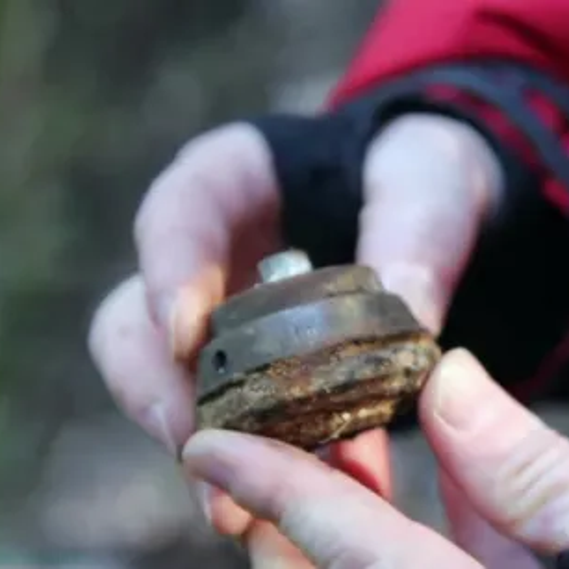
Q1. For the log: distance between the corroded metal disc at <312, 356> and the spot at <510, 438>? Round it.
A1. 2 in

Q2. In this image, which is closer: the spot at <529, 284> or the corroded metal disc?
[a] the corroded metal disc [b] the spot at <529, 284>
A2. a

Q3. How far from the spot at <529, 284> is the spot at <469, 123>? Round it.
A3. 2 in

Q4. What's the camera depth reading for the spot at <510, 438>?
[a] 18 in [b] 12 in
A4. a

